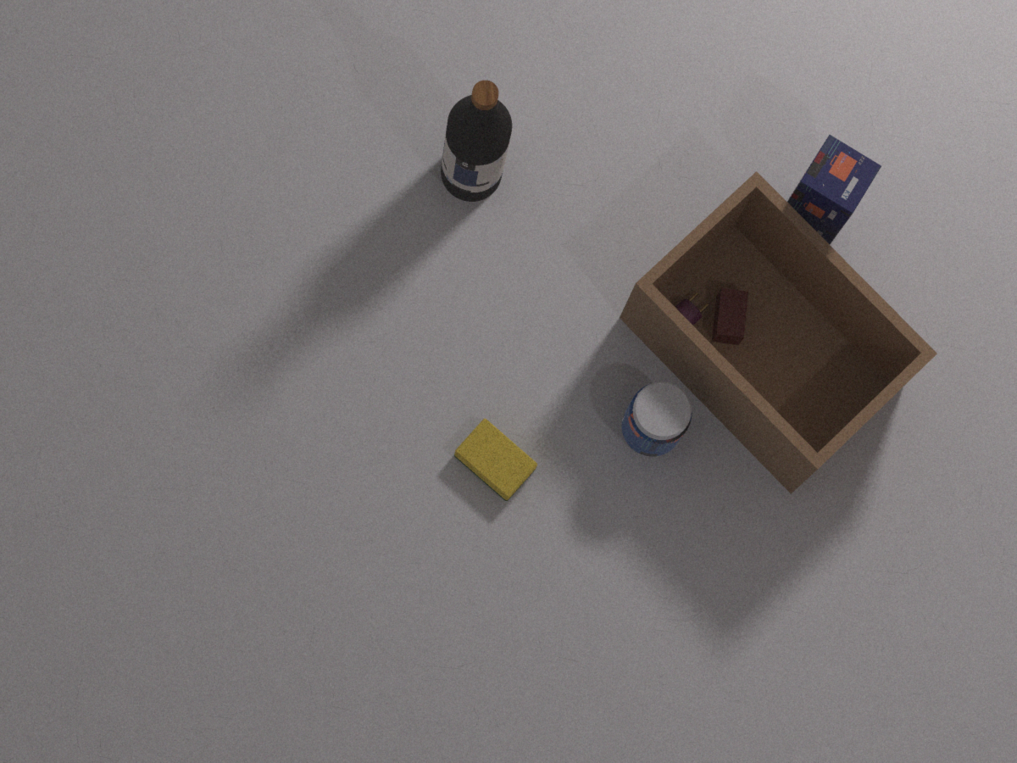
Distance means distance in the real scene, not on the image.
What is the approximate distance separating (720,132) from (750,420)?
40.3cm

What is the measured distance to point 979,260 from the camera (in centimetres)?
302.9

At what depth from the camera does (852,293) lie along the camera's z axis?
2860 mm

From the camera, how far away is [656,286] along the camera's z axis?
2884 millimetres

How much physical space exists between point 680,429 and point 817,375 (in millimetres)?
233

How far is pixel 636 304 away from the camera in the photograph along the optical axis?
2.878 m

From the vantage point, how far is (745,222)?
2.973m

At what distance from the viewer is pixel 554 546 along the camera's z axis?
2.917m

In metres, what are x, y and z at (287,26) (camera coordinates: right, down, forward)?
(-0.276, -0.443, 3.033)

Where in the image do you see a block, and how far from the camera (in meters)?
[730, 316], 2.947 meters

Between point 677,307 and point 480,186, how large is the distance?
0.927 feet

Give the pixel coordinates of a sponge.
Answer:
(495, 459)

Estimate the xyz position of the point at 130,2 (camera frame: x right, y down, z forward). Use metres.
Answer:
(-0.470, -0.472, 3.026)

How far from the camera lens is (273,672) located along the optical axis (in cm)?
286.2

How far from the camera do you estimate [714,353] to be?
9.202 feet

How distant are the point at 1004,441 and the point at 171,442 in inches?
39.97
